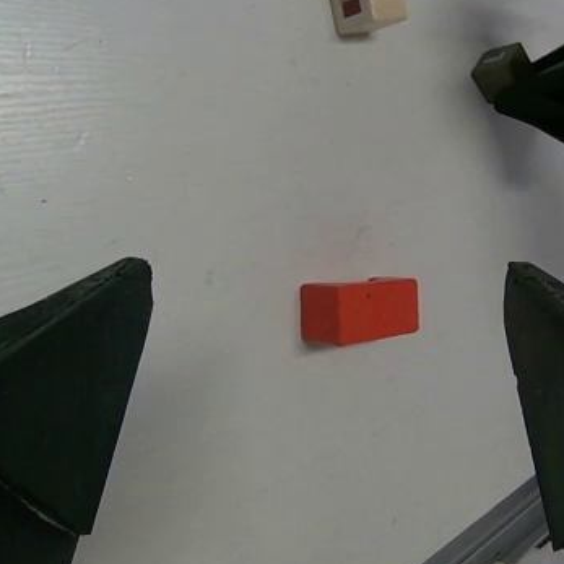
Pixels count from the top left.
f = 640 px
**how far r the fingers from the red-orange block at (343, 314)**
6.7 in

